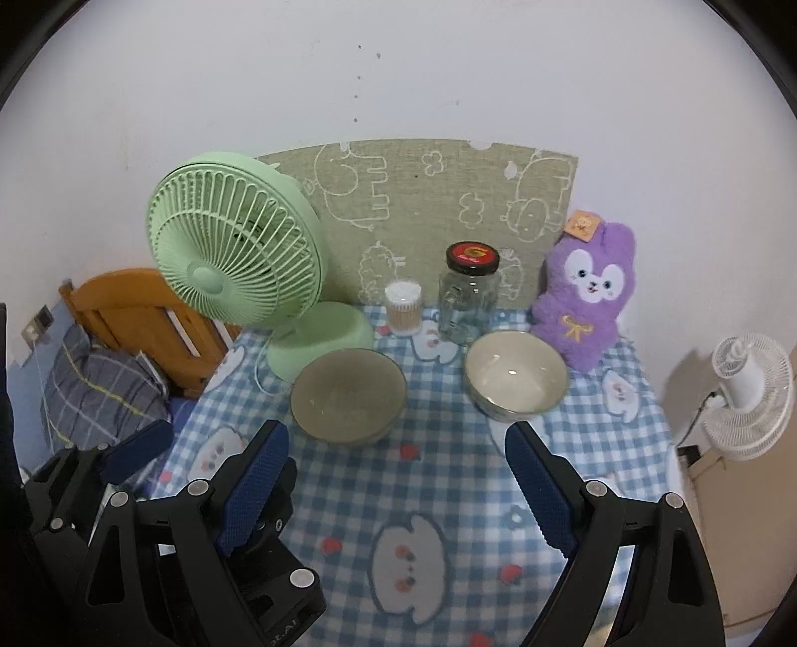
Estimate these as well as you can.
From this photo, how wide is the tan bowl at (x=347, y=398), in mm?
About 128 millimeters.
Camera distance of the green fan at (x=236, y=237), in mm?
About 216 millimeters.
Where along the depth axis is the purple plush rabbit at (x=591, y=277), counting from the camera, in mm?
About 342 millimeters.
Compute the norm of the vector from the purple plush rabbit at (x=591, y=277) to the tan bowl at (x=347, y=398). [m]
About 0.352 meters.
